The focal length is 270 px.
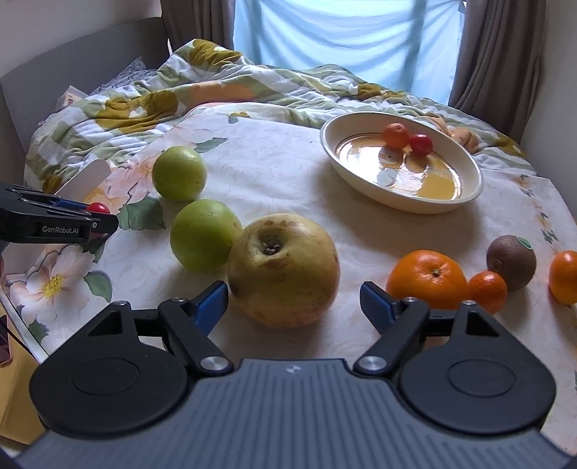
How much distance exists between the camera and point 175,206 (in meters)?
0.243

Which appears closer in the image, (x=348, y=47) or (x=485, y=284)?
(x=485, y=284)

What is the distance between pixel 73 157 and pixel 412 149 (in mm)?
926

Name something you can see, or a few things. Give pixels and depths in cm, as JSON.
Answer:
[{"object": "cream bowl", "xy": [364, 180], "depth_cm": 22.4}, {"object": "big yellow apple", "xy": [285, 269], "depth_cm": 13.6}]

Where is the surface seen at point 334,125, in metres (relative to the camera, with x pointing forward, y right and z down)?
(0.310, 0.051, -0.117)

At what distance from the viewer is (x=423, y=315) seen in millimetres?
79

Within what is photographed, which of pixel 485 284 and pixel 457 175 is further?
pixel 457 175

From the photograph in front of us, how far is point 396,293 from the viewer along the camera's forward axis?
6.12 inches

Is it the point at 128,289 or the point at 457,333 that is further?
the point at 128,289

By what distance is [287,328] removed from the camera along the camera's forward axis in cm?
16.5

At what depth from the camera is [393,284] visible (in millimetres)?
161

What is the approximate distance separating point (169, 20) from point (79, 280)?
5.491 feet

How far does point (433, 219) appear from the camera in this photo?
0.786ft

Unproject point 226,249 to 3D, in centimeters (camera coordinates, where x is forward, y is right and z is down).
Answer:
(17.2, -4.3, 1.8)

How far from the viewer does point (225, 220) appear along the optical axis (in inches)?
6.88

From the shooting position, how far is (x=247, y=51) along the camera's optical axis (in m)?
1.389

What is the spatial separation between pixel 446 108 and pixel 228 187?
1.179 metres

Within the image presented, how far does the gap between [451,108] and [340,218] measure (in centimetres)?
116.9
